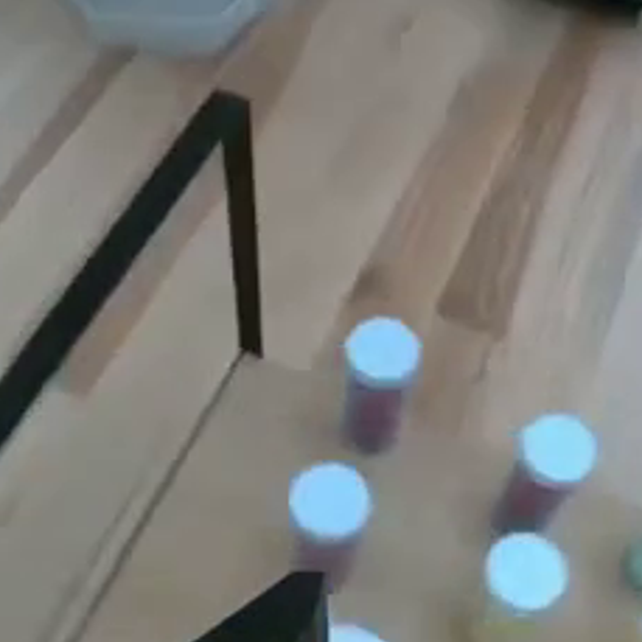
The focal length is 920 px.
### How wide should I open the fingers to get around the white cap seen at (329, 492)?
3 cm

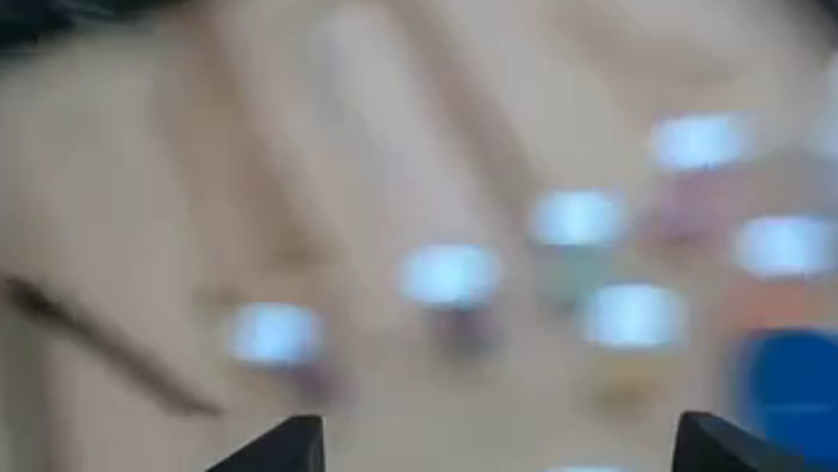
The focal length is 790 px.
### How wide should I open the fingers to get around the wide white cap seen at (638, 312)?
3 cm

